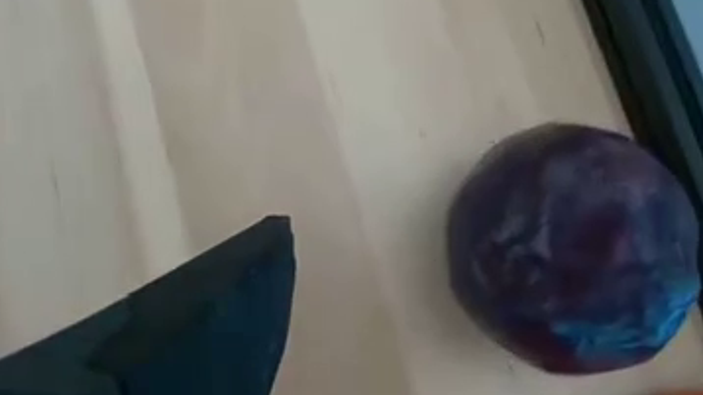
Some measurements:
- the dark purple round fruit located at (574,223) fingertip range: 5 centimeters.
